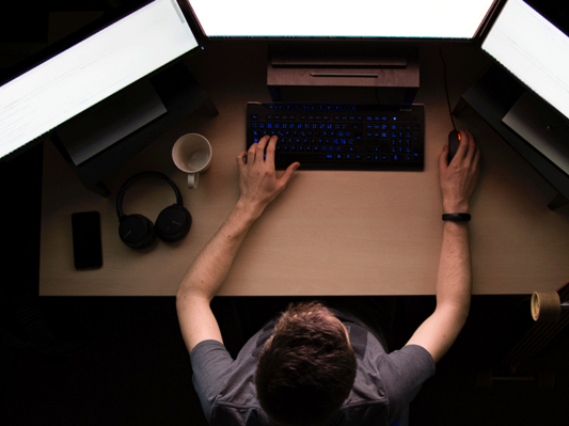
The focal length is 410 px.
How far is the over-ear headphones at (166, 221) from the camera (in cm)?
100.1
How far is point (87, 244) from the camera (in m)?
1.02
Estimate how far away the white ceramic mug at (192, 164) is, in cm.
102.6
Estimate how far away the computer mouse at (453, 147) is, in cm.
104.2
